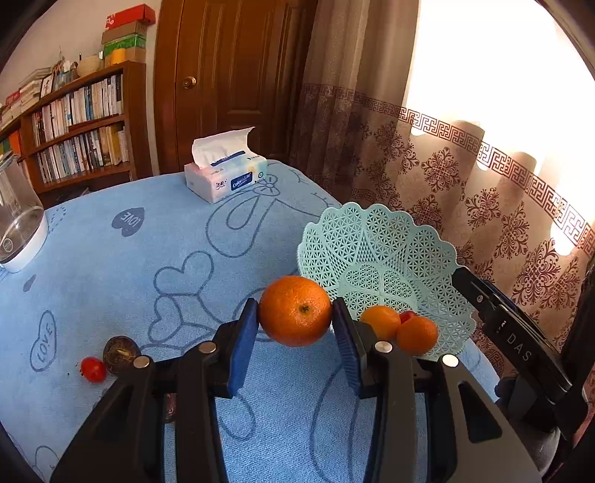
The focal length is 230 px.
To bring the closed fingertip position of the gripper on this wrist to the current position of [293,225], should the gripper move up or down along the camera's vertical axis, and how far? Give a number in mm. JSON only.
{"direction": "up", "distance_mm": 64}

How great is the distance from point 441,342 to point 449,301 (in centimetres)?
6.7

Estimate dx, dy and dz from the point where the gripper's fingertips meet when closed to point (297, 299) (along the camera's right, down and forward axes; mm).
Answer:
(1, -8, -20)

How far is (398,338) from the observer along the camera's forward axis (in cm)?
18.1

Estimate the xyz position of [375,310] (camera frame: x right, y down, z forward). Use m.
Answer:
(0.077, 0.063, 0.205)

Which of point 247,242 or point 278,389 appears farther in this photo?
point 247,242

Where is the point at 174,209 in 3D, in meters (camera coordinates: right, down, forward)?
(-0.195, -0.058, 0.329)

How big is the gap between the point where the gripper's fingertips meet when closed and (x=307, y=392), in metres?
0.099

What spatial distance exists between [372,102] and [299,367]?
2.974 ft

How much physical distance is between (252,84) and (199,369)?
4.253ft

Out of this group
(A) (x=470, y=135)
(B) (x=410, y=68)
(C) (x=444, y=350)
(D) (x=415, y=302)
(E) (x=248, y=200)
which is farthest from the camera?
(B) (x=410, y=68)

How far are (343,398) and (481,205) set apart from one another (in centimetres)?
49.1

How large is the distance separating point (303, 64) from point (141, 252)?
1.243m

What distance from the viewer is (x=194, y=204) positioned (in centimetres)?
34.3

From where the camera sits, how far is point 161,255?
0.836ft

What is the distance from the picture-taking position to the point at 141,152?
3.036 feet

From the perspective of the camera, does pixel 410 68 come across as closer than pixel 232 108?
Yes

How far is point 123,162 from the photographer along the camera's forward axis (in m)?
0.869

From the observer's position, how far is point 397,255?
0.295 m

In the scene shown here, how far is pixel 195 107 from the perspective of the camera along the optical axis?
976 mm

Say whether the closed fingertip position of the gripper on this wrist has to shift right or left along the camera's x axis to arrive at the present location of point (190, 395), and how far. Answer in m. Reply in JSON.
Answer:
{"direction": "left", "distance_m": 0.031}

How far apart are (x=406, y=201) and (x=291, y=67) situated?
95.5cm

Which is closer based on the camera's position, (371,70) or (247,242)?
(247,242)

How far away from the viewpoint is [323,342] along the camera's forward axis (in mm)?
205

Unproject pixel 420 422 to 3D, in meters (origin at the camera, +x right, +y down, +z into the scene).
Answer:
(0.116, 0.165, 0.140)

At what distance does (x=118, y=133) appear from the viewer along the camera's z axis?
2.502 feet

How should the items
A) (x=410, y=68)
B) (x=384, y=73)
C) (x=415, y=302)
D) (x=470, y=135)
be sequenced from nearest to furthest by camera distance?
1. (x=415, y=302)
2. (x=470, y=135)
3. (x=410, y=68)
4. (x=384, y=73)
